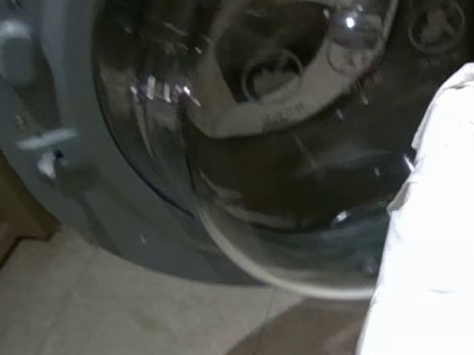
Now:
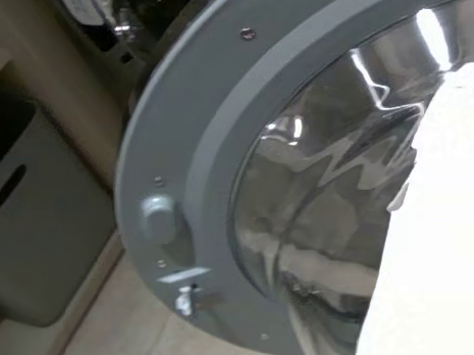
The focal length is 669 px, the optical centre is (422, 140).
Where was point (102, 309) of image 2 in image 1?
out of view
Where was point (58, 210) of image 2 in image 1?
out of view
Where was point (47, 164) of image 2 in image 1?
out of view
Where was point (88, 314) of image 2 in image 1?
out of view
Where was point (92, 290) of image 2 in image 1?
out of view
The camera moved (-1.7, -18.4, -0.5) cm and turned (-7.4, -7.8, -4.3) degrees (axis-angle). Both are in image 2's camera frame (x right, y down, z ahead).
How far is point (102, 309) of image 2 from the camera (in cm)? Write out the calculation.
Same point in image 1: out of view, so can't triangulate
Estimated depth ≈ 119.7 cm
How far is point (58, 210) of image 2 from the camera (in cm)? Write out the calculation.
Same point in image 1: out of view, so can't triangulate
Estimated depth ≈ 107.7 cm
